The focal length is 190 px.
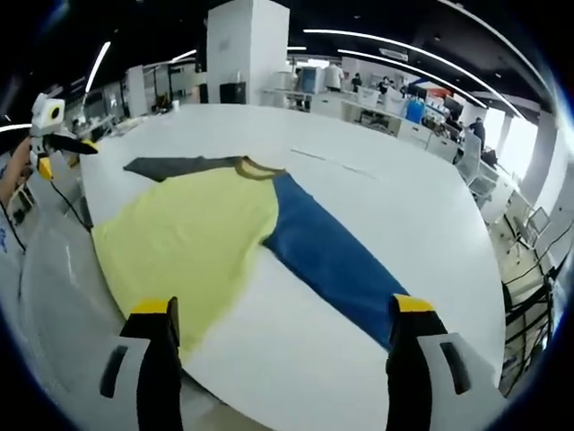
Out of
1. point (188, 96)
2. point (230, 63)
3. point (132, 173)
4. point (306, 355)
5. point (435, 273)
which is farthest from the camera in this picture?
point (188, 96)

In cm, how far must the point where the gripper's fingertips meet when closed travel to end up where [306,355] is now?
11.7

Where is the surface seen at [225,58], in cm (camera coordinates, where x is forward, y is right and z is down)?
(220.5, -95.4, -258.2)

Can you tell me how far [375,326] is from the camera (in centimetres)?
19.8

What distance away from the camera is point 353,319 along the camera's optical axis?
210 mm

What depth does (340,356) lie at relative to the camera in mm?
174

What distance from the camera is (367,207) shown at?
381 mm

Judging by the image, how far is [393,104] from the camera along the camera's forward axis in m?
1.739

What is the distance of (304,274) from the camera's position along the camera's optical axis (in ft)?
0.851

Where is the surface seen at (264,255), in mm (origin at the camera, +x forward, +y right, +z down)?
(284, -30, 59)

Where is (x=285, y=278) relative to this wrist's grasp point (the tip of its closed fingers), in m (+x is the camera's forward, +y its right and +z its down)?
(0.128, -0.009, 0.032)

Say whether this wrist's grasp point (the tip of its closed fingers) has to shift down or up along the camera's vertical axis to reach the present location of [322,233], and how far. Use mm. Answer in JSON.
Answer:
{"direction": "up", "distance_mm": 26}

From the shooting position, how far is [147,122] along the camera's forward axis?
3.487ft

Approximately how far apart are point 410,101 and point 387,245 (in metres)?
2.389

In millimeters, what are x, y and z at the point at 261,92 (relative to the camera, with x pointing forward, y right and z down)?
(2601, -364, -2021)

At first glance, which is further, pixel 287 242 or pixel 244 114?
pixel 244 114

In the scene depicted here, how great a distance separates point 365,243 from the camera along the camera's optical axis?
0.306 metres

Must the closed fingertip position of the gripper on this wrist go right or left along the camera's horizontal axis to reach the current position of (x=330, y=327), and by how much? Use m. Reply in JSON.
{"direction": "right", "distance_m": 0.047}

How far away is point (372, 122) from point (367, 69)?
7.471 ft

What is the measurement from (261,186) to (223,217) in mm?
121

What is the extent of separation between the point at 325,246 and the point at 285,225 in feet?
0.249

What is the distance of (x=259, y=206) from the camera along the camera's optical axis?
355 mm

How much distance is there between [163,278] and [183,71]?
688.1cm

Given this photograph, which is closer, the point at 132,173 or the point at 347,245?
the point at 347,245

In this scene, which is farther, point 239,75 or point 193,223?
point 239,75

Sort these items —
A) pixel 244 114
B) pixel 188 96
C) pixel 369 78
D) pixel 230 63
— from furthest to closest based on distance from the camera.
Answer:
pixel 188 96
pixel 369 78
pixel 230 63
pixel 244 114

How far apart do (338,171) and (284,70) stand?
3.355m
